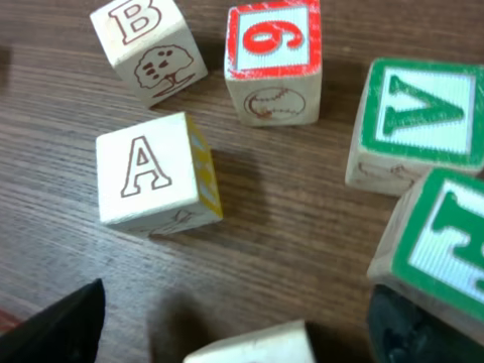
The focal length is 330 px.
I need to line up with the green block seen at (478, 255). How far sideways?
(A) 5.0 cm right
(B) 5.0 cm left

A

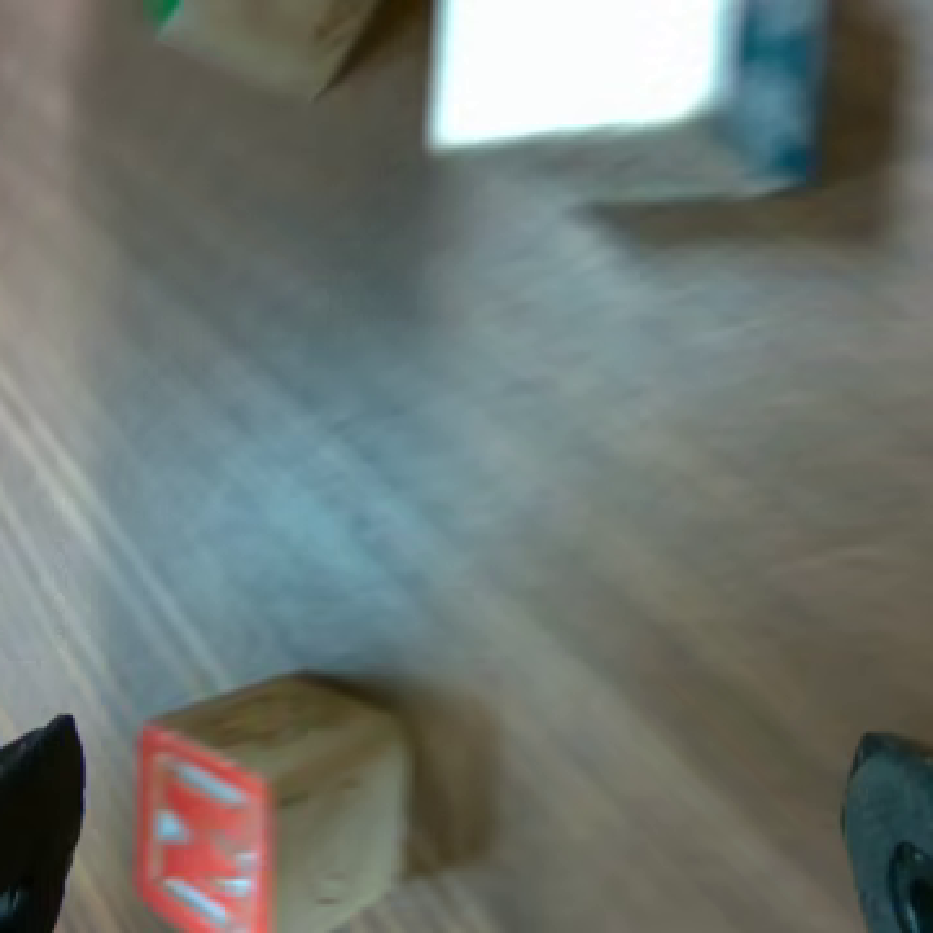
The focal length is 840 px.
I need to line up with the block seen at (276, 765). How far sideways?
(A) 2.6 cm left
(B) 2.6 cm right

A

